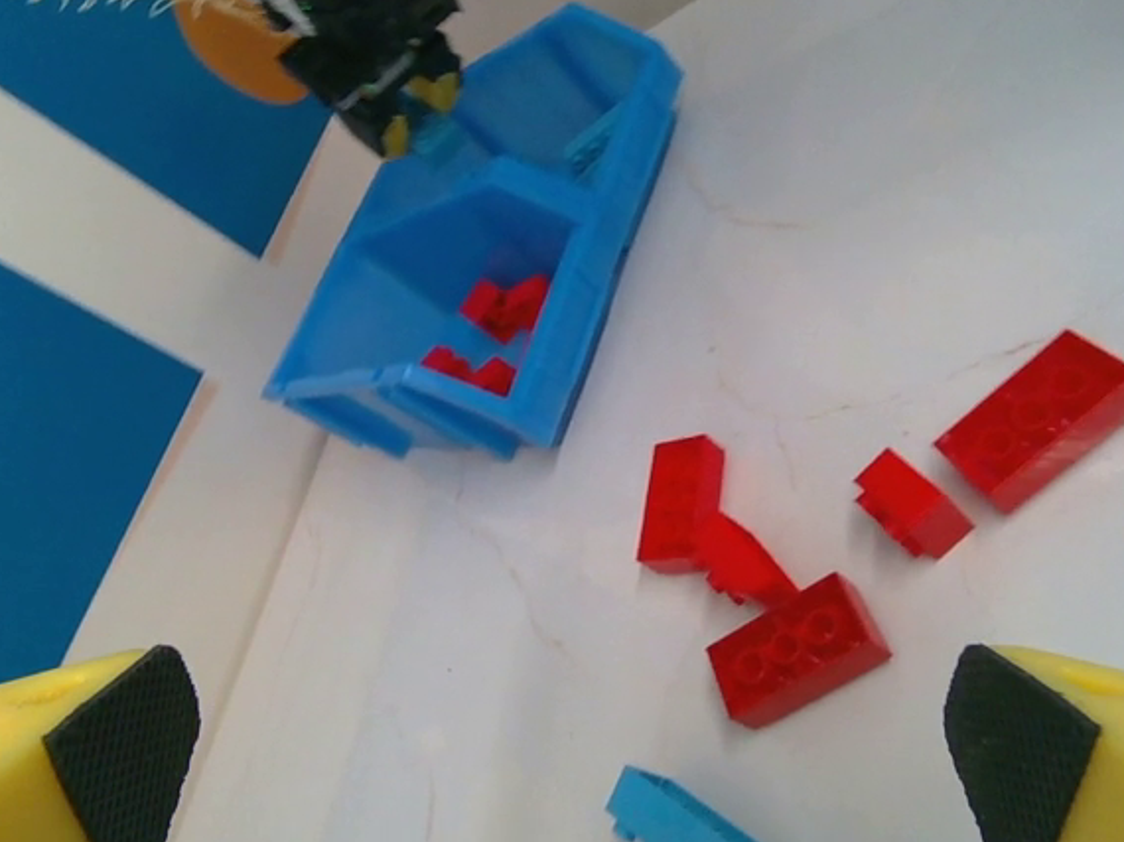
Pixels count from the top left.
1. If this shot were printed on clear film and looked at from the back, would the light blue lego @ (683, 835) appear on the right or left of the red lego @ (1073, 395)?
Right
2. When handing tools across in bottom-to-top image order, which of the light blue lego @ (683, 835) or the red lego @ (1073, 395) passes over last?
The red lego
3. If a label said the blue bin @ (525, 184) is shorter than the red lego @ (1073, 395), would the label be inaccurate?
Yes
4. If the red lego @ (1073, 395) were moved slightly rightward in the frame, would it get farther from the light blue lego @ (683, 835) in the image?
Yes
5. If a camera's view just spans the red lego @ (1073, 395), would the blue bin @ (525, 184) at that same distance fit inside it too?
No
